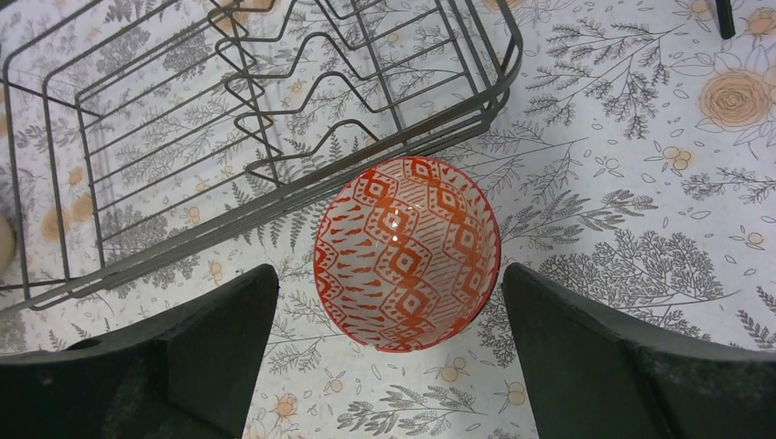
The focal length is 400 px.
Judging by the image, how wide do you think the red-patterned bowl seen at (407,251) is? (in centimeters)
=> around 11.7 cm
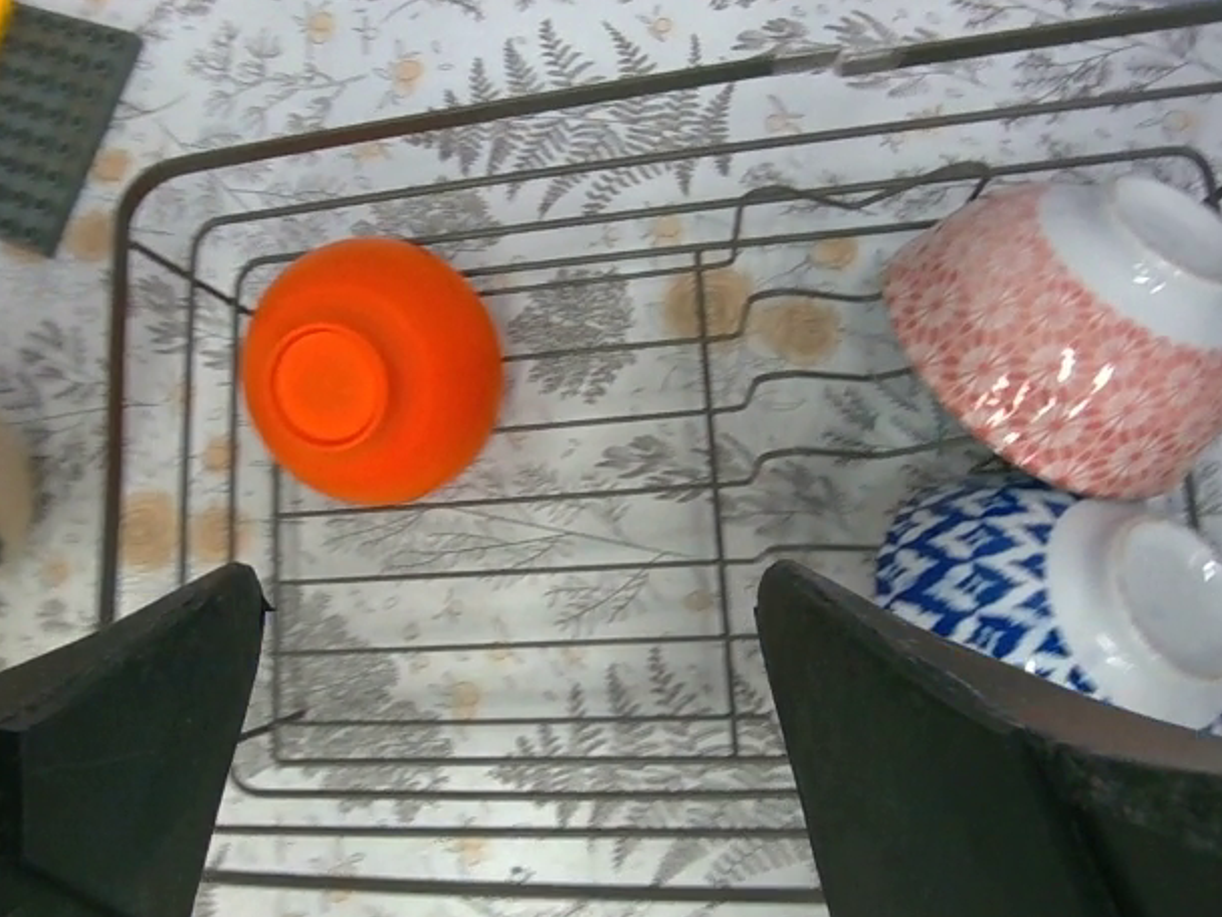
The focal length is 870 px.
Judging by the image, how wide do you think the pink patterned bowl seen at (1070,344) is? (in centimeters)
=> around 10.1 cm
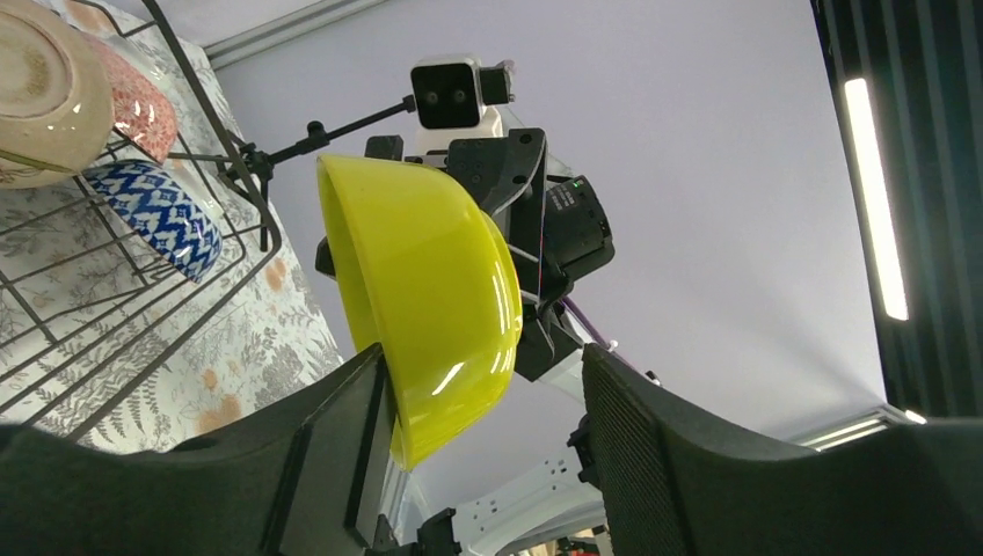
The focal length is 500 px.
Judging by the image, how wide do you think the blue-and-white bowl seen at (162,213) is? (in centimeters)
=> around 4.6 cm
